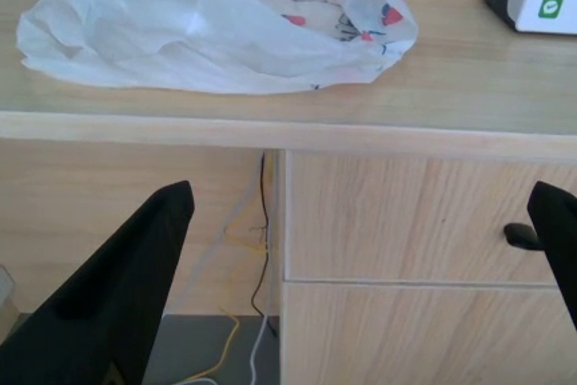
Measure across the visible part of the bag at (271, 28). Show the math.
Physical span: about 27.7 cm
Endpoints: (18, 28), (417, 28)
Span in pixels = 417 - 18 = 399 px
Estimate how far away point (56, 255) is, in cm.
105.9
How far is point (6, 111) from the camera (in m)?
0.245
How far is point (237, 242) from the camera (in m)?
1.046
